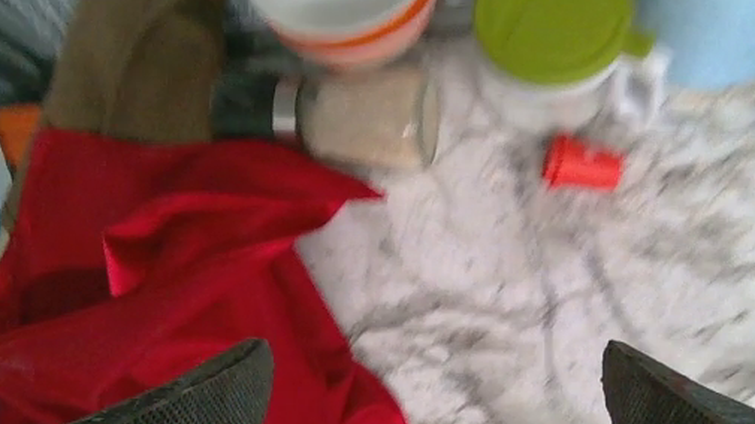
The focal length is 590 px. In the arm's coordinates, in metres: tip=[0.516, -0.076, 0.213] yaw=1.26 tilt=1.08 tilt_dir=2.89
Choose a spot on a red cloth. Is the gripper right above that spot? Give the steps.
Red cloth: at (150, 257)
Going straight down, the gripper lands at: (472, 378)
Error right in the image ≈ -0.170 m
Error up in the image ≈ 0.064 m
Image right, in the arm's axes = (cos(yaw), sin(yaw)) = (cos(1.26), sin(1.26)) = (0.306, 0.952)
Image up, in the arm's axes = (-sin(yaw), cos(yaw)) = (-0.952, 0.306)
Move = error right × image right + error up × image up = -0.170 × (0.306, 0.952) + 0.064 × (-0.952, 0.306) = (-0.113, -0.142) m
Target = tip + move = (0.516, -0.076) + (-0.113, -0.142) = (0.403, -0.218) m
Length of the move = √((-0.113)² + (-0.142)²) = 0.181 m
Lined up (within 0.02 m)? 0.181 ≥ 0.02, so no
